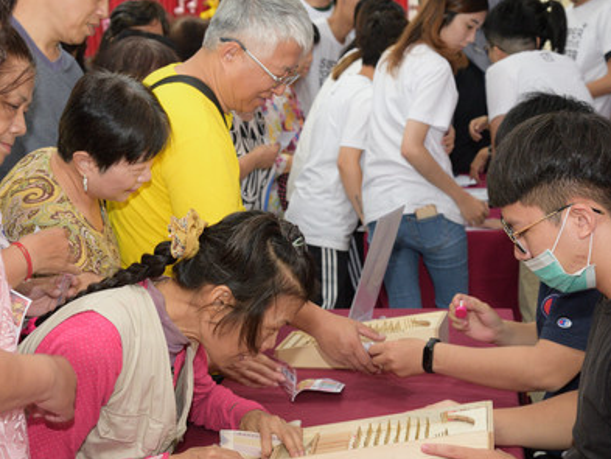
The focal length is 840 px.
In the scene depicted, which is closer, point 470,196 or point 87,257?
point 87,257

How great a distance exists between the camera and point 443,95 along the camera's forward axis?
2884 millimetres

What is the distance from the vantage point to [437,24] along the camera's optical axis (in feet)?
9.62

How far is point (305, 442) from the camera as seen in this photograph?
1.47 metres

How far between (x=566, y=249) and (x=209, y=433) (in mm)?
764

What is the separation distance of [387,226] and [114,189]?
682 mm

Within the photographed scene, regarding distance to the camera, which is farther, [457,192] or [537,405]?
[457,192]

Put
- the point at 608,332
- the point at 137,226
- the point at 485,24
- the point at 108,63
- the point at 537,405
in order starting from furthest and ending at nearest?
the point at 485,24 > the point at 108,63 > the point at 137,226 > the point at 537,405 > the point at 608,332

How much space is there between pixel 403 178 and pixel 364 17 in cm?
79

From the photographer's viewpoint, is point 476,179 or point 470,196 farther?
point 476,179

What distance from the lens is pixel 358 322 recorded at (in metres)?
1.97

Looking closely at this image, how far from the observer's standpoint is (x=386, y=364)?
5.90ft

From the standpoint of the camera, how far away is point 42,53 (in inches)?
91.2

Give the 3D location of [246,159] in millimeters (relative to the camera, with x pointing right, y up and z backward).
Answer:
(-186, 221, -2652)

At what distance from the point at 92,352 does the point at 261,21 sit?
951 millimetres

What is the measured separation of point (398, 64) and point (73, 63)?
1.10m

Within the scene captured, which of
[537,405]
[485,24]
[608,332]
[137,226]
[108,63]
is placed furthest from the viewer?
[485,24]

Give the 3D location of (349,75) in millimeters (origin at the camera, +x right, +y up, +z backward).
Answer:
(166, 587, -3211)

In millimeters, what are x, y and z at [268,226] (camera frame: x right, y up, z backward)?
(-70, 6, -1586)

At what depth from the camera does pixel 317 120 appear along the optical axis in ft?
10.6

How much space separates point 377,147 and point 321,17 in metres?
1.87

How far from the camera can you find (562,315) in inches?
68.5

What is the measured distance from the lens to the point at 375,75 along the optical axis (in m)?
3.05
